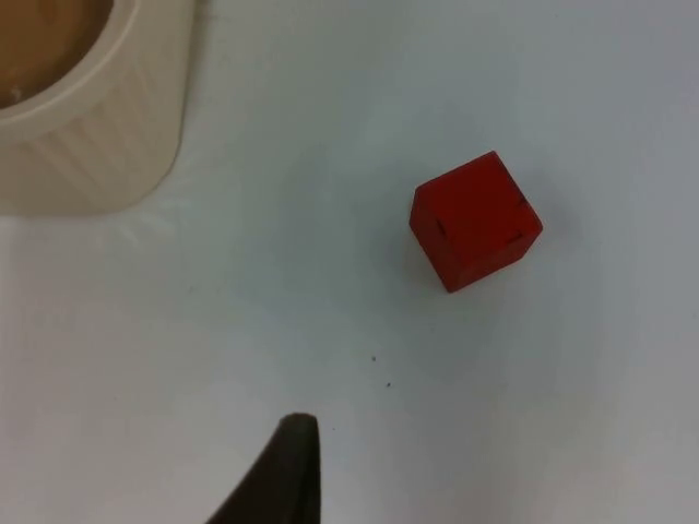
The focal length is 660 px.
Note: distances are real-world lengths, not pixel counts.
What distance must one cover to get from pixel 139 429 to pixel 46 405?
0.053 meters

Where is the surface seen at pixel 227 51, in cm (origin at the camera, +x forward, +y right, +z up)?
(43.8, -7.9, 15.0)

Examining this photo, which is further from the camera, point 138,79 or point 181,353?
point 181,353

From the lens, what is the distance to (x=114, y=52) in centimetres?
28.7

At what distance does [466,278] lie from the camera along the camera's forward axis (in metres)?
0.368

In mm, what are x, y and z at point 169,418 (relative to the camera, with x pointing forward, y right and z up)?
(365, -97, -75)

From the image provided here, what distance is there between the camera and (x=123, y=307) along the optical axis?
0.384m

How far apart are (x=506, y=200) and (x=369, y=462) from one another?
6.18 inches

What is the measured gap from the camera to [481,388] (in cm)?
37.1

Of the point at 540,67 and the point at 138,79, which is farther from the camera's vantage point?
the point at 540,67

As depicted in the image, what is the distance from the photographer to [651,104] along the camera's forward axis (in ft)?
1.402

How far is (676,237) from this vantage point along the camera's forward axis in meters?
0.399

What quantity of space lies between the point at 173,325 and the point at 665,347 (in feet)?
0.915

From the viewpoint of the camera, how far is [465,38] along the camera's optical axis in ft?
1.451

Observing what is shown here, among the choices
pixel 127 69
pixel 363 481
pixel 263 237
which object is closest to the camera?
pixel 127 69

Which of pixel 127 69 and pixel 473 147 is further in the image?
pixel 473 147

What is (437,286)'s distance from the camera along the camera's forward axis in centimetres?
38.9

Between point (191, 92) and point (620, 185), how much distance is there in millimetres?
274

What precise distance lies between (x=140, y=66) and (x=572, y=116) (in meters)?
0.263

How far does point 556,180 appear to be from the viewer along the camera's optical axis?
0.410 m

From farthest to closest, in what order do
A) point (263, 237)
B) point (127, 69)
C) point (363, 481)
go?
1. point (263, 237)
2. point (363, 481)
3. point (127, 69)

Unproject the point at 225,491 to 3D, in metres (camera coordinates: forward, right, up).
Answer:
(0.353, -0.065, -0.111)

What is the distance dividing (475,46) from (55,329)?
315 mm
